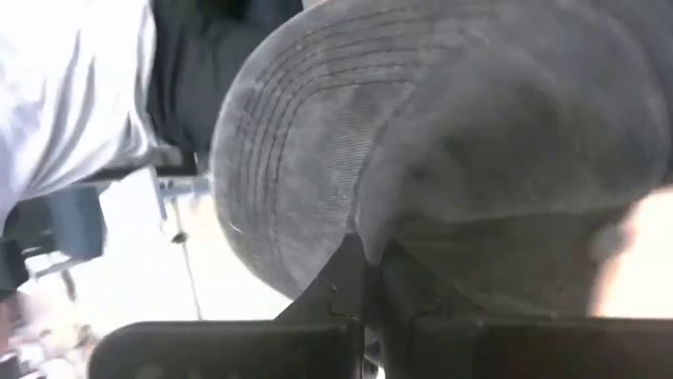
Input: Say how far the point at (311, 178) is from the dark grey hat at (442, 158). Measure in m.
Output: 0.049 m.
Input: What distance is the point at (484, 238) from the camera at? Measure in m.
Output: 0.127 m.
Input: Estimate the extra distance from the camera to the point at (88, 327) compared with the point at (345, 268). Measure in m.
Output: 2.262 m.
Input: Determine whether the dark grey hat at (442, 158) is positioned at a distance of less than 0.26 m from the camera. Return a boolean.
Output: True
